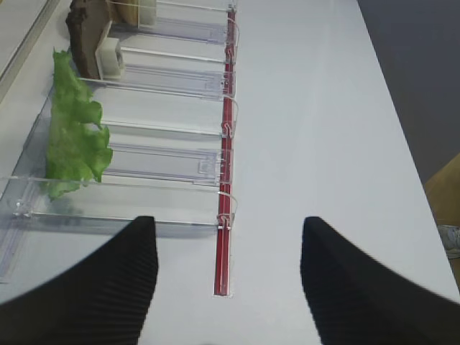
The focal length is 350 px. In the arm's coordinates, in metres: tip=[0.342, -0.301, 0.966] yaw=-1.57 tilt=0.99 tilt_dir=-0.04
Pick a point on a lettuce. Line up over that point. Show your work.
Lettuce: at (72, 136)
Spot straight below the gripper: (212, 326)
Offset right in the image ≈ -0.112 m
Offset up in the image ≈ 0.117 m
Image right, in the arm's axes = (cos(yaw), sin(yaw)) = (cos(-1.57), sin(-1.57)) = (0.001, -1.000)
Image up, in the arm's axes = (-sin(yaw), cos(yaw)) = (1.000, 0.001)
Move = offset right · image right + offset up · image up = -0.112 · (0.001, -1.000) + 0.117 · (1.000, 0.001) = (0.117, 0.112) m
Goal = tip + move = (0.342, -0.301) + (0.117, 0.112) = (0.459, -0.189) m
Length of the move = √(0.117² + 0.112²) = 0.162 m
Lined up before moving (within 0.02 m)? 0.162 ≥ 0.02, so no
